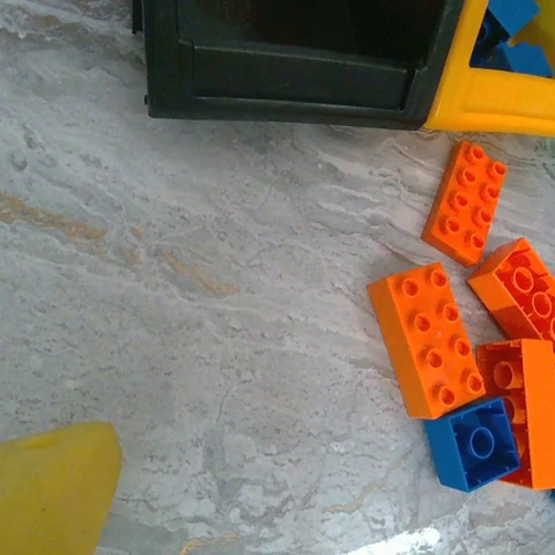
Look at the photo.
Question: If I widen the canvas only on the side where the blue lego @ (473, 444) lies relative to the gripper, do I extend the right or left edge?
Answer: Right

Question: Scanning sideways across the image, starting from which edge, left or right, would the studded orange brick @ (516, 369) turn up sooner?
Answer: Right

